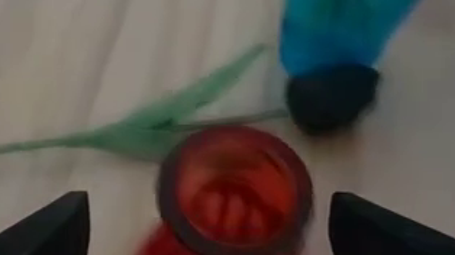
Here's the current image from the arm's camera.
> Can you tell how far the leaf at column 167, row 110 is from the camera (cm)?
Roughly 23.7 centimeters from the viewpoint.
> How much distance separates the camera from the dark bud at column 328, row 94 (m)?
Roughly 0.230 meters from the viewpoint.
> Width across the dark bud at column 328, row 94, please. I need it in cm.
It's about 4.4 centimeters across.
